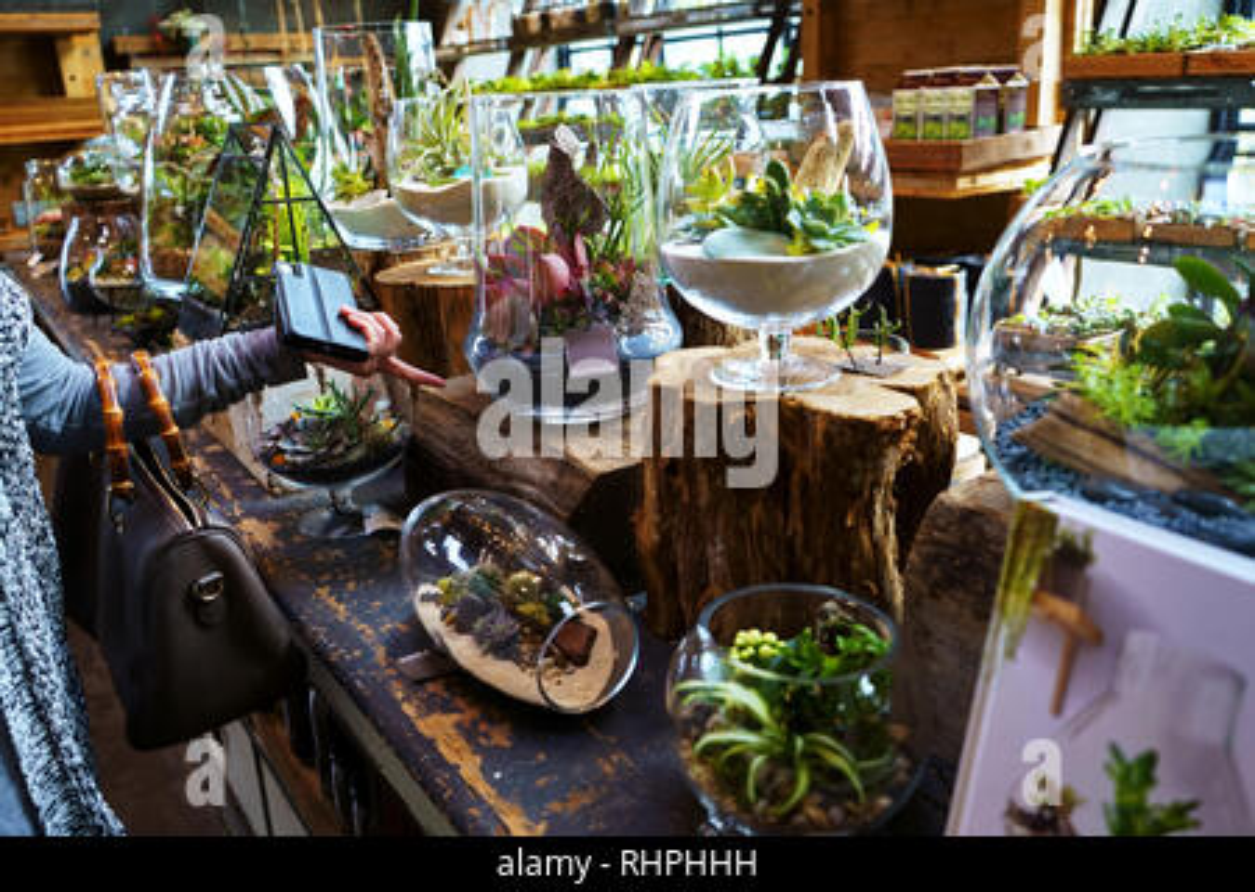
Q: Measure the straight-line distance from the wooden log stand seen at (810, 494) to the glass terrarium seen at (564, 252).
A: Best guess: 0.38 m.
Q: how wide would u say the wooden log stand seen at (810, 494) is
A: About 0.28 m across.
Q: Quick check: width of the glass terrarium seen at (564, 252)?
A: Roughly 0.18 m.
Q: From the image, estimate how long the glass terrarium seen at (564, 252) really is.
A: That's around 0.33 m.
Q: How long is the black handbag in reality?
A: It measures roughly 0.36 m.
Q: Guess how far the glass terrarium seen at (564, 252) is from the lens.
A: Roughly 1.52 m.
